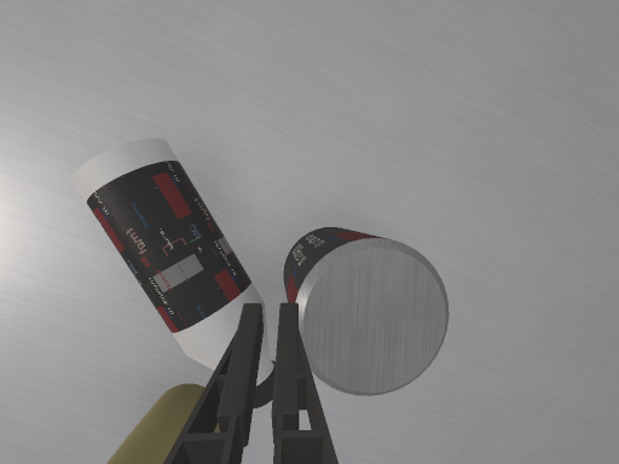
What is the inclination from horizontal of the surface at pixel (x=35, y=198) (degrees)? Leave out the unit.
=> 0
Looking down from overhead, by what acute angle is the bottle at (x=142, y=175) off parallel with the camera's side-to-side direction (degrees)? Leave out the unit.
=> 61
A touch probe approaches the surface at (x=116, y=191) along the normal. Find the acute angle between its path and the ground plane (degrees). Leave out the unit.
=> 85
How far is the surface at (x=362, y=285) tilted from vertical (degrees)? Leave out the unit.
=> 90
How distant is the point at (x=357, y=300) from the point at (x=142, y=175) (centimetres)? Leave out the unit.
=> 13
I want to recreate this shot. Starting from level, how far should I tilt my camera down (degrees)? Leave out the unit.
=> 82
